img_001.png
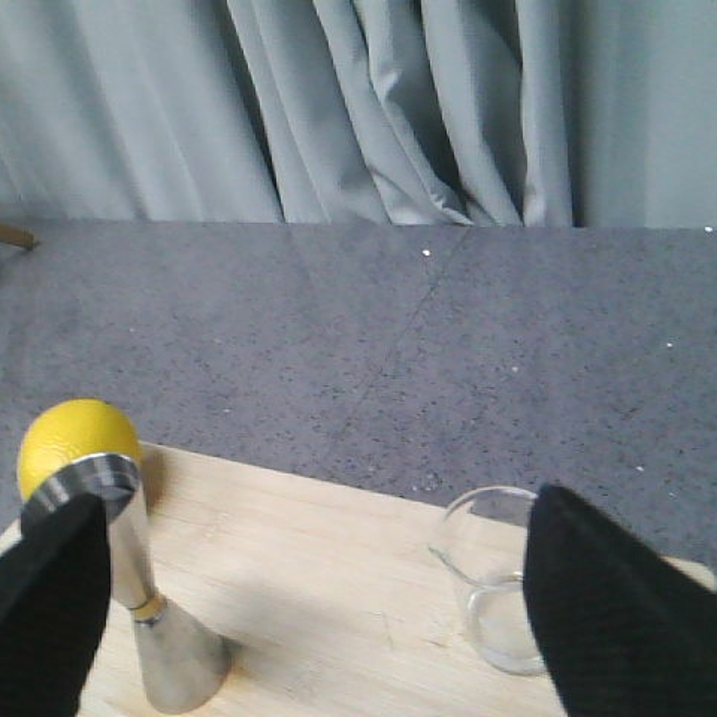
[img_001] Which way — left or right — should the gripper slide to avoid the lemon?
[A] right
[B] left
A
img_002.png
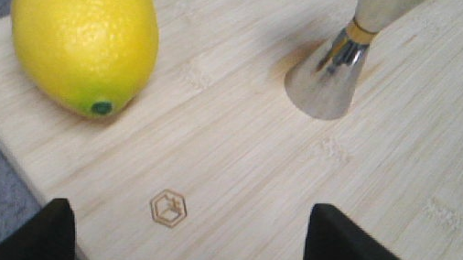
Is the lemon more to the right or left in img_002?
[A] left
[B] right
A
